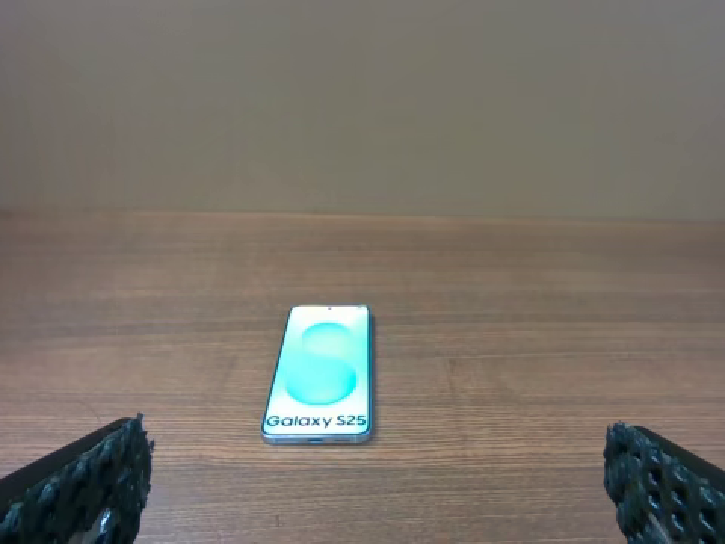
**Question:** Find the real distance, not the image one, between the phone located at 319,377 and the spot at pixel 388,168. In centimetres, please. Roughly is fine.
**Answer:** About 32 cm apart.

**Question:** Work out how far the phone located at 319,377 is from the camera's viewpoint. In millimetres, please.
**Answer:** Roughly 350 mm.

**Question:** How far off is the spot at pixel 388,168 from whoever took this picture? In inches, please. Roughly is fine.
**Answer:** Somewhere near 23 in.

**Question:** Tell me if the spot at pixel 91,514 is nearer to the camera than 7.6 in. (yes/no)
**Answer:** Yes.

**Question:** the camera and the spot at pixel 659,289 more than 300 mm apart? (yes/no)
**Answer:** Yes.

